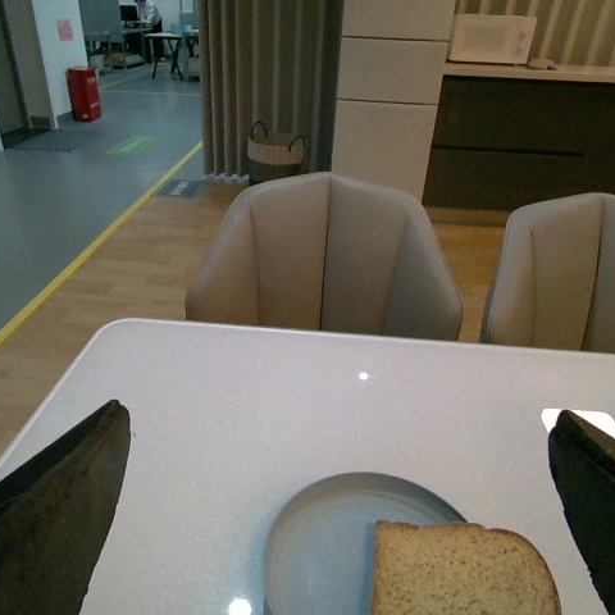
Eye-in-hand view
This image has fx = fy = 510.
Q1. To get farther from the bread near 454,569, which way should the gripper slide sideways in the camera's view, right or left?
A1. left

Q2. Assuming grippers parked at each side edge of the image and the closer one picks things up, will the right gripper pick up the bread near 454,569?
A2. yes

